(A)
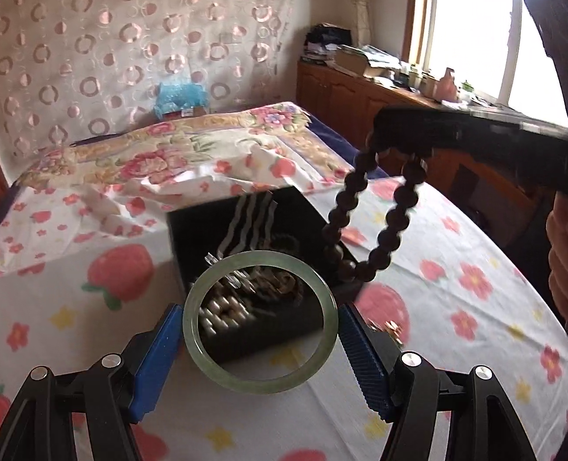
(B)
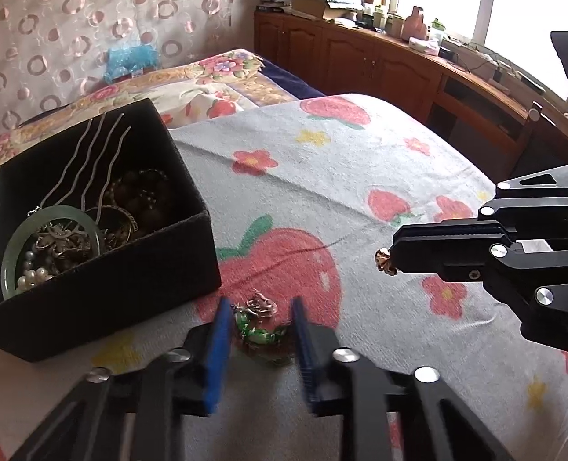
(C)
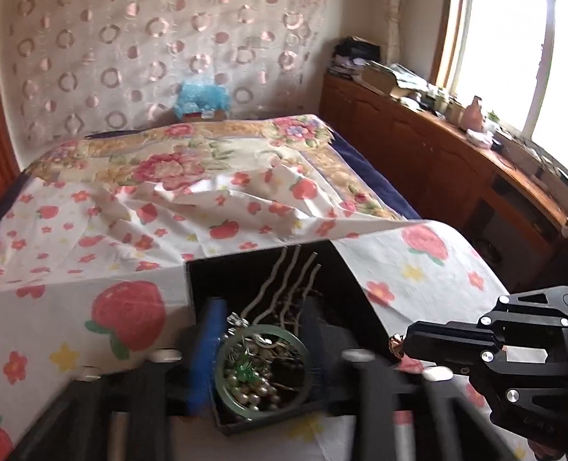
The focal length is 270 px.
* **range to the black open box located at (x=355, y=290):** 20.7cm
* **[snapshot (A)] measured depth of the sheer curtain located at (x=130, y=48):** 127.8cm
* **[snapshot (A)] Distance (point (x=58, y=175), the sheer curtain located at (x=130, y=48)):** 111.9cm
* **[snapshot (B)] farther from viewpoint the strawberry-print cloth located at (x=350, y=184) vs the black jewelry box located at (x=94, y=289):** The strawberry-print cloth
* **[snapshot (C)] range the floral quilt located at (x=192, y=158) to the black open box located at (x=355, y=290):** 93.6cm
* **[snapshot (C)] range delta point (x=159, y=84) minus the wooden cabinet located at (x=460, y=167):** 39.0cm
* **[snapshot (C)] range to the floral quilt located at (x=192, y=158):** 98.2cm
